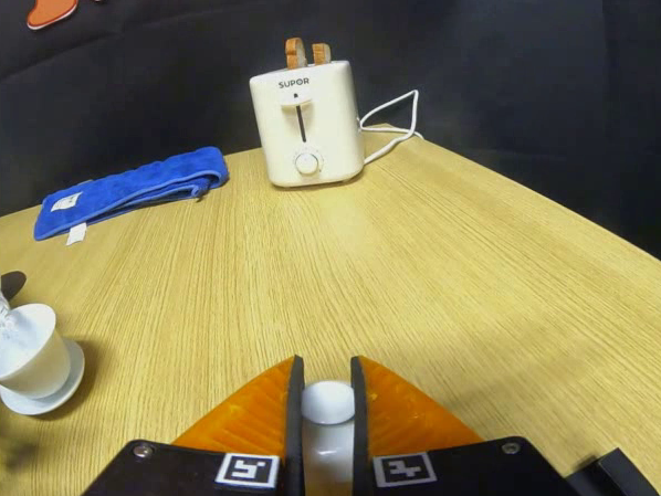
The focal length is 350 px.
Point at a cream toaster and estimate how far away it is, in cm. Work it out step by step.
Pixel: (306, 122)
Edge pixels: (256, 121), (356, 104)
Size in the image = √((356 - 256)² + (121 - 104)²) = 101 px
Real size ≈ 12.9 cm
Distance from the camera = focal length × real size / size in the image = 350 × 12.9 / 101 = 44.7 cm
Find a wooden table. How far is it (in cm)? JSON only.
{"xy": [452, 287], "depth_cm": 22.9}
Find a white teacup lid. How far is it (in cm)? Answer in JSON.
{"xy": [328, 407], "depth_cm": 11.0}
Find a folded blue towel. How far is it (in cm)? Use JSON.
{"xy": [132, 189], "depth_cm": 50.4}
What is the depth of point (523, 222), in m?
0.285
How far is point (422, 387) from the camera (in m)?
0.156
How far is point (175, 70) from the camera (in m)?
0.566
